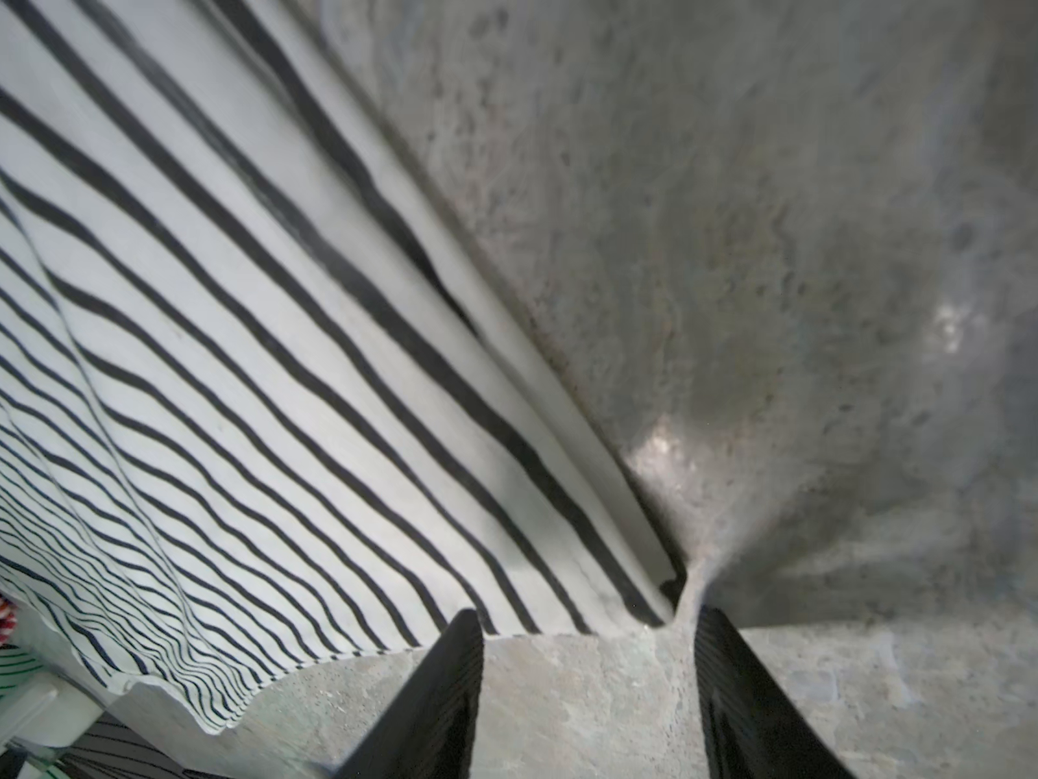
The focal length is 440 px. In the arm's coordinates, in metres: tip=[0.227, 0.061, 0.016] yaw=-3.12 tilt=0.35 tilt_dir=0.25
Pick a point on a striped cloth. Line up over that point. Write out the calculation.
Striped cloth: pixel (272, 452)
Where the gripper would land: (595, 586)
Gap right in the picture ≈ -0.093 m
Gap up in the picture ≈ 0.015 m
Picture right, in the arm's axes = (cos(yaw), sin(yaw)) = (cos(-3.12), sin(-3.12)) = (-1.000, -0.022)
Picture up, in the arm's axes = (-sin(yaw), cos(yaw)) = (0.022, -1.000)
Move = gap right × picture right + gap up × picture up = -0.093 × (-1.000, -0.022) + 0.015 × (0.022, -1.000) = (0.093, -0.013) m
Goal = tip + move = (0.227, 0.061) + (0.093, -0.013) = (0.320, 0.048) m
Distance to move = √(0.093² + (-0.013)²) = 0.094 m
Lined up to begin with (within 0.02 m)? 0.094 ≥ 0.02, so no
